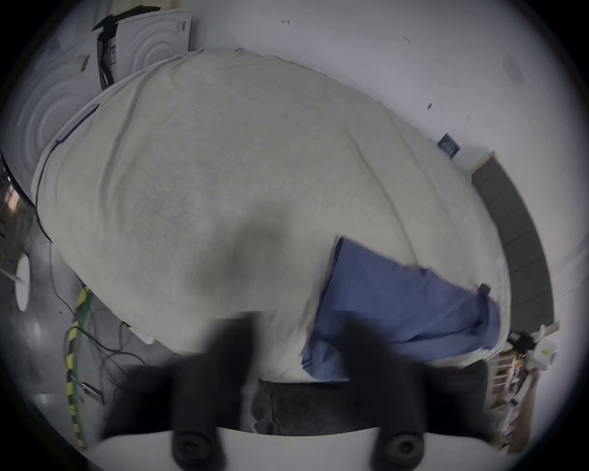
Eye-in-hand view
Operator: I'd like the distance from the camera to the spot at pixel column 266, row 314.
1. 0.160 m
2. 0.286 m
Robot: 1. 0.160 m
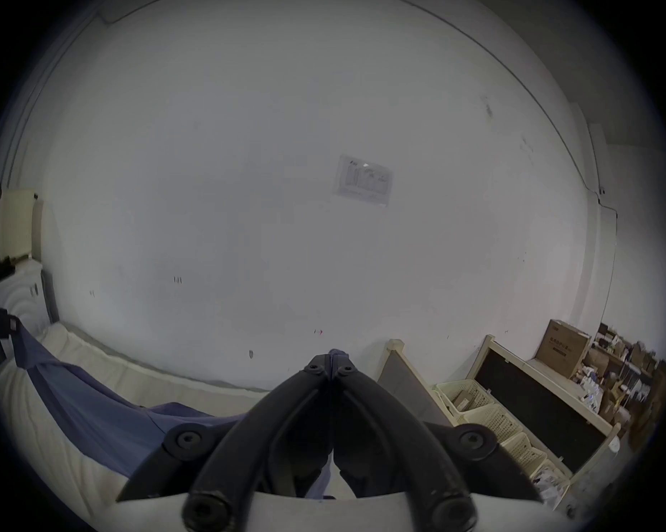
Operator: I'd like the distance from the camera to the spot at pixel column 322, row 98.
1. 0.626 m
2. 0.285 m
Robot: 1. 0.626 m
